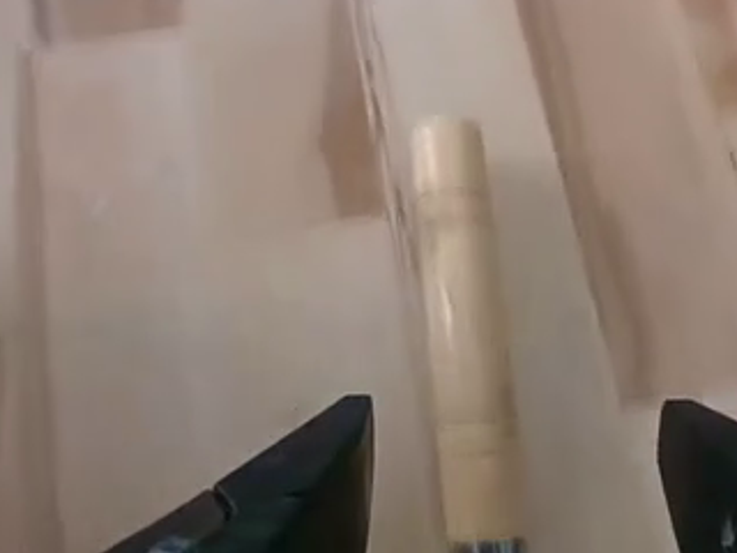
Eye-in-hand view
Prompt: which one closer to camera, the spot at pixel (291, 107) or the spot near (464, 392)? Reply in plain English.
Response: The spot near (464, 392), I think.

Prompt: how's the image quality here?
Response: soft and a bit blurry

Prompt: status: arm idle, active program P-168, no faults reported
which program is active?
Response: the active program is P-168.

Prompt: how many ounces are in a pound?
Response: there are 16 ounces in a pound.

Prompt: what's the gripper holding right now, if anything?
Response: it isn't holding anything, the jaws are open with a gap between them.

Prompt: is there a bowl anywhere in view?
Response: no, there's no bowl in view.

